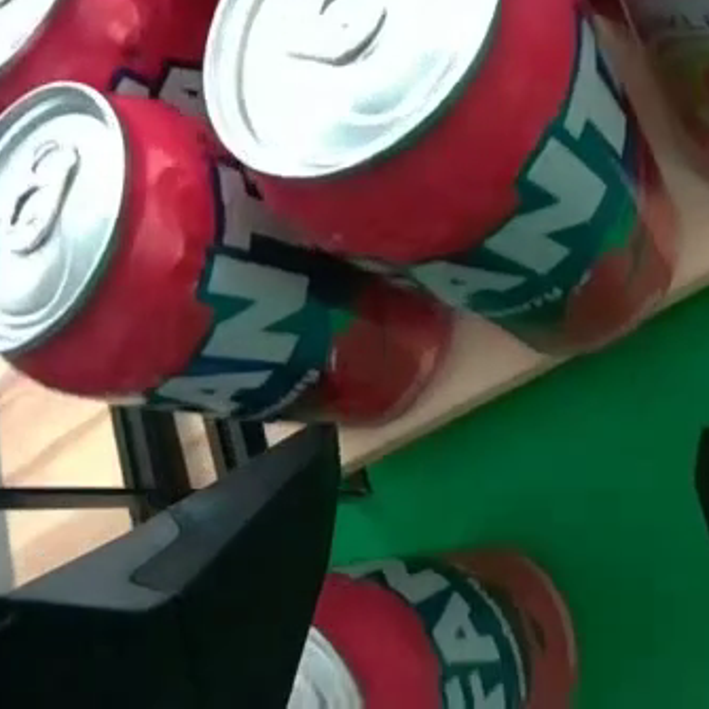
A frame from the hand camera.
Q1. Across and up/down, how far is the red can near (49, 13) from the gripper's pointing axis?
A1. 3.8 inches left / 2.8 inches up.

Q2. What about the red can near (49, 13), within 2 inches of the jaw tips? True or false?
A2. False.

